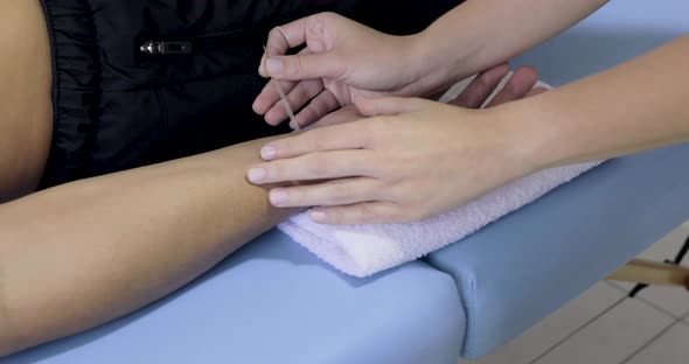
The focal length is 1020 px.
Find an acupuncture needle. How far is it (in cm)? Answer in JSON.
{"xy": [285, 102], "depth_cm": 70.0}
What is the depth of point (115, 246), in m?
0.576
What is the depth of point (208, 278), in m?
0.619
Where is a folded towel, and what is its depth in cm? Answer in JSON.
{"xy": [425, 232], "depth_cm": 62.5}
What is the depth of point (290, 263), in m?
0.627
